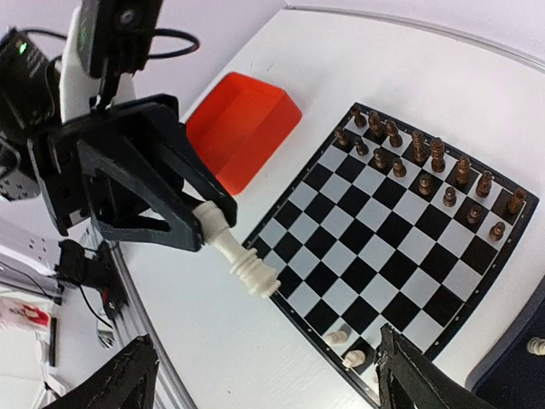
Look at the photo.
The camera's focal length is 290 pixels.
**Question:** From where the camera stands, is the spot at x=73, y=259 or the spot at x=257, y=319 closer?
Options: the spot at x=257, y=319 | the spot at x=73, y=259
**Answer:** the spot at x=257, y=319

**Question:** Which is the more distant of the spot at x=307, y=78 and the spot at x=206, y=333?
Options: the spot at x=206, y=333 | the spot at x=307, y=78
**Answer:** the spot at x=307, y=78

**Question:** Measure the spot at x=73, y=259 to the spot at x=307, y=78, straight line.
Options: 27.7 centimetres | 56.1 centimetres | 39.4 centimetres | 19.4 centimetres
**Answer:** 56.1 centimetres

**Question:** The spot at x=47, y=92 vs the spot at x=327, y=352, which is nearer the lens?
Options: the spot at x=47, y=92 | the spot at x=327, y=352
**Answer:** the spot at x=47, y=92

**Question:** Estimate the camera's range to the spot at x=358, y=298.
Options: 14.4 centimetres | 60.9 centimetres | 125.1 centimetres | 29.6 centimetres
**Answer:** 29.6 centimetres

